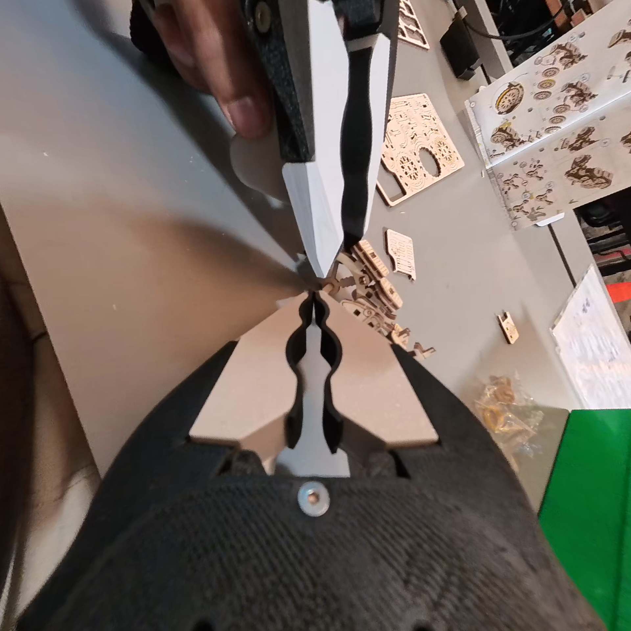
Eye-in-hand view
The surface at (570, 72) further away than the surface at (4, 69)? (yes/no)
yes

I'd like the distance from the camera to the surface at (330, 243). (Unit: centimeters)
13.0 cm from the camera.

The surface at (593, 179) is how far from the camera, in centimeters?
Around 28.9 cm.

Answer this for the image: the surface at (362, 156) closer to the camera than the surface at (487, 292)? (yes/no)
yes

